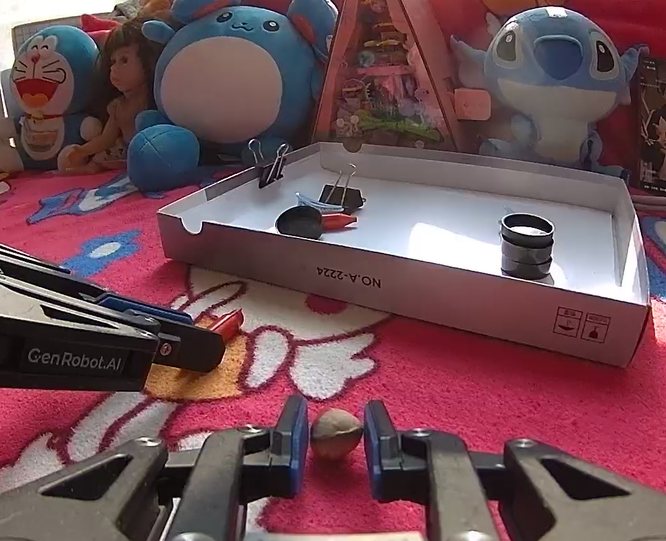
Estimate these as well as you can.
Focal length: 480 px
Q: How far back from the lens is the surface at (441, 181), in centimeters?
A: It's roughly 42.9 cm from the lens.
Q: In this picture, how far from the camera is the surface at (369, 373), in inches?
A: I'd estimate 8.2 in.
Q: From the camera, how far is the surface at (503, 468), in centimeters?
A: 8.3 cm, roughly.
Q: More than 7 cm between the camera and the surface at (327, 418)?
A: yes
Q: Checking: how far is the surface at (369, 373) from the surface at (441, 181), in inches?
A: Approximately 10.6 in.
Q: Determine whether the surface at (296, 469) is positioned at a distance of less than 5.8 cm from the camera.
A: no
